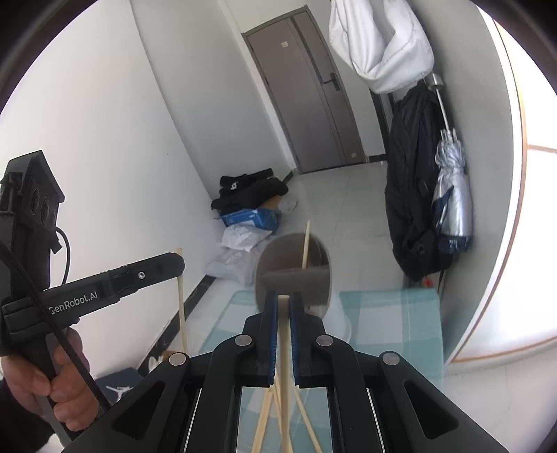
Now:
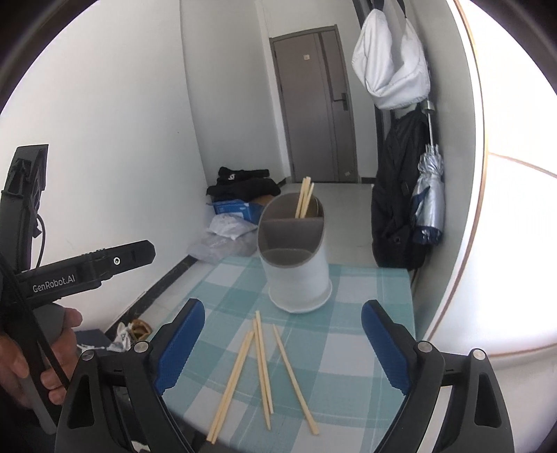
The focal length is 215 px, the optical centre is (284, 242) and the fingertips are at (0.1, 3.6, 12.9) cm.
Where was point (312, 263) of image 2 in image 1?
[327, 314]
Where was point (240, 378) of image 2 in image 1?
[263, 440]
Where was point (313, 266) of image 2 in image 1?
[328, 315]
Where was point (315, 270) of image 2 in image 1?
[331, 318]
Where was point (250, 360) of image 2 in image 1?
[271, 420]
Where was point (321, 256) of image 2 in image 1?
[335, 300]
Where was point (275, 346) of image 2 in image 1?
[295, 405]
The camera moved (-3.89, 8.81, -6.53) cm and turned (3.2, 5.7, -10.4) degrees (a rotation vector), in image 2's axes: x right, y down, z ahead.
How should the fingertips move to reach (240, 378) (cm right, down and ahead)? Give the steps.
In image 1: (263, 440)
Lens distortion: too large to triangulate
Depth ≈ 25.1 cm
Right of the camera ≈ -6.1 cm
Down from the camera ≈ 19.0 cm
Offset = (right, down, depth) - fingertips = (-6.1, 19.0, 25.1) - (0.1, 3.6, 12.9) = (-6.2, 15.4, 12.2) cm
Between the fingers? no
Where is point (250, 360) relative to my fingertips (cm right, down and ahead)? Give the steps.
In image 1: (271, 420)
Lens distortion: too large to triangulate
Depth ≈ 27.9 cm
Right of the camera ≈ -4.9 cm
Down from the camera ≈ 17.3 cm
Offset = (right, down, depth) - fingertips = (-4.9, 17.3, 27.9) - (0.1, 3.6, 12.9) = (-5.0, 13.7, 15.0) cm
Between the fingers? no
